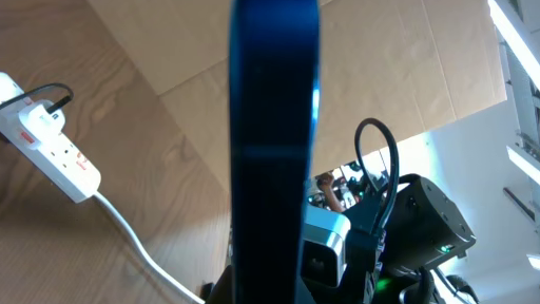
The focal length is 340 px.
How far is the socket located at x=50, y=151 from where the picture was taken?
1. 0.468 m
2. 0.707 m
1.
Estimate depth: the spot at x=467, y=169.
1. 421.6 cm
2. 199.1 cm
1.
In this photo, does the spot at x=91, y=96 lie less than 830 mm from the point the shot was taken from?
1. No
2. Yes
2.
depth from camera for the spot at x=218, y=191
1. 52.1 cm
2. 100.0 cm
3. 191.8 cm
2.
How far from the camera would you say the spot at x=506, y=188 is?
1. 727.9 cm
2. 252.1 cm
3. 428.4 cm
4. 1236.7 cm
3.
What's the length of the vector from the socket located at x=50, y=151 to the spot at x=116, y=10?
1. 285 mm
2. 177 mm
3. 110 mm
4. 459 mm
4.
